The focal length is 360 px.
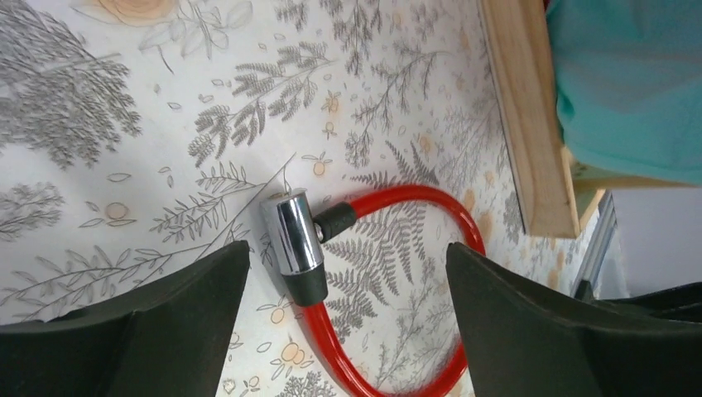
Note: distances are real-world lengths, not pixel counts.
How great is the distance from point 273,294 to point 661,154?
297 millimetres

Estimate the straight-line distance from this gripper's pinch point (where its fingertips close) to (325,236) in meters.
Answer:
0.049

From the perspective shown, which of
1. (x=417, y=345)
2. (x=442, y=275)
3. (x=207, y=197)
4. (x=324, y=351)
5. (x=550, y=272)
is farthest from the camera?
(x=550, y=272)

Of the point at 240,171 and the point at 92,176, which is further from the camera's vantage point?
the point at 240,171

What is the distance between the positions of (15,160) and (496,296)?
0.553ft

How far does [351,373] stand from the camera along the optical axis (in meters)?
0.222

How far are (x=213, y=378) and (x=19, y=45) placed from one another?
0.136 metres

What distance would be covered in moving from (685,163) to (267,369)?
0.319 metres

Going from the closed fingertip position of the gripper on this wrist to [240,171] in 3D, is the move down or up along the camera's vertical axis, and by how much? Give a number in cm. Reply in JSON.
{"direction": "up", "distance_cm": 3.4}

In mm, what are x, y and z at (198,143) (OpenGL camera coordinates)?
(-74, 28, -169)

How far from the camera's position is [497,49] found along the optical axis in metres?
0.345

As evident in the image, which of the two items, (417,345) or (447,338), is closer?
(417,345)

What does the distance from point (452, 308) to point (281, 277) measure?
0.589 feet

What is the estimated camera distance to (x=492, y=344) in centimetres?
10.2

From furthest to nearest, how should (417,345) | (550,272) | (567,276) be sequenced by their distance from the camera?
(567,276) > (550,272) > (417,345)

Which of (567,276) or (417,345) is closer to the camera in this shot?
(417,345)

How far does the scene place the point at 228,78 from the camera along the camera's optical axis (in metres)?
0.178

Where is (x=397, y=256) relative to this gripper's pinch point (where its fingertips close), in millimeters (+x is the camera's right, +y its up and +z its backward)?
(36, -22, -116)

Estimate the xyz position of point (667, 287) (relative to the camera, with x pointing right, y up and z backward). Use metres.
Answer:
(0.636, -0.172, -0.711)

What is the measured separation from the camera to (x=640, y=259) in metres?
0.717

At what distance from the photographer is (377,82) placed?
24.9cm

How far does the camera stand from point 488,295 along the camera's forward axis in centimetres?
10.4

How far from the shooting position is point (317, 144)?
0.707 ft

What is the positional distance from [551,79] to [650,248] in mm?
579

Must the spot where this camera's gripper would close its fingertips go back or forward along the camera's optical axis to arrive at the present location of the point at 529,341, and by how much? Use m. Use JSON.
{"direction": "back", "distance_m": 0.068}

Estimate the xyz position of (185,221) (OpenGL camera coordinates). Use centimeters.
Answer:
(-7.8, -0.9, -16.5)

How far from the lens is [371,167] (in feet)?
0.807
